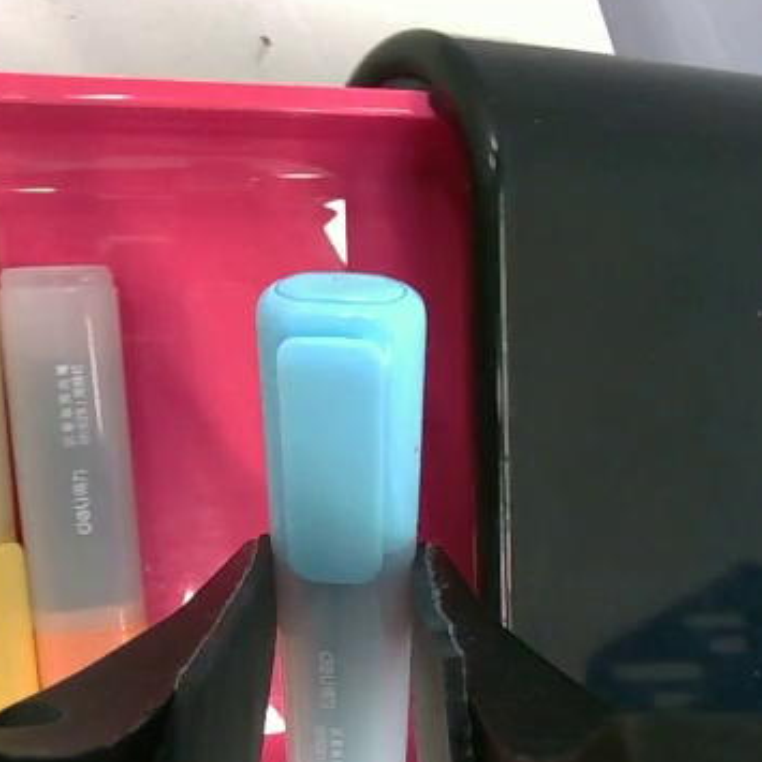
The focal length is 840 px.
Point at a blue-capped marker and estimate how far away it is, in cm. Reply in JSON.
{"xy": [340, 333], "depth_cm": 11.4}
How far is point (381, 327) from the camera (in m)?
0.115
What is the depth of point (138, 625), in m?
0.191
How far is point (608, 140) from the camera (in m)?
0.163
